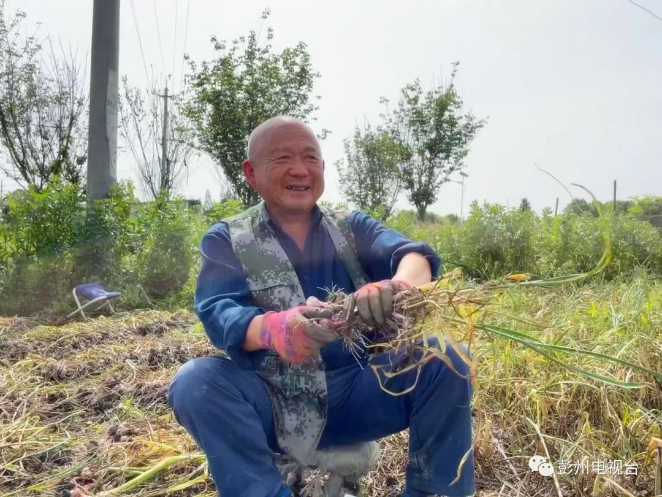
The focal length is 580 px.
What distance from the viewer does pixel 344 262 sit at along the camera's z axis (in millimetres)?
1788

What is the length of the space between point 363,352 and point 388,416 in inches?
7.3

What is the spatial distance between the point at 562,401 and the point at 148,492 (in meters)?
1.49

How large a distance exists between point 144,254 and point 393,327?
5.36 m

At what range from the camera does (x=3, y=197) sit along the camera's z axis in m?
7.60

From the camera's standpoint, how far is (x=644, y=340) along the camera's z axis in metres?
2.37

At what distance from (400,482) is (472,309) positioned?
848mm

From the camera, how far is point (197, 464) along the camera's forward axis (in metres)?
2.08

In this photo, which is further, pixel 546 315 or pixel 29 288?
pixel 29 288

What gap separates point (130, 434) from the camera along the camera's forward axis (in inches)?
94.0

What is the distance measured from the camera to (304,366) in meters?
1.57

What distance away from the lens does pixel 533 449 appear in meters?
2.02

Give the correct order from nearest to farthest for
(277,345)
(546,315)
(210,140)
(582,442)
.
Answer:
(277,345) → (582,442) → (546,315) → (210,140)

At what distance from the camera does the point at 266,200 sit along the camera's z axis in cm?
183

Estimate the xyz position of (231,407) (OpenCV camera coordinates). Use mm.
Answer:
(-245, 390, 1429)

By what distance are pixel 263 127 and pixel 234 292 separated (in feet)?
1.75

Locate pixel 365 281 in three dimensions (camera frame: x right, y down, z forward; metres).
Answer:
(0.11, 0.10, 1.79)

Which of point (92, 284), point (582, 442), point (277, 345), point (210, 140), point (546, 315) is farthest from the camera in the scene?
point (210, 140)

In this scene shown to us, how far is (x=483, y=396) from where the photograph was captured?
2.30 metres

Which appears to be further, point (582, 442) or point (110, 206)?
point (110, 206)

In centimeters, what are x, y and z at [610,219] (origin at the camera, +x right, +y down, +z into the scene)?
(277, -29, 574)

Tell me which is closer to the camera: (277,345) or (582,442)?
(277,345)

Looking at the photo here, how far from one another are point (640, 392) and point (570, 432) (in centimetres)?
31
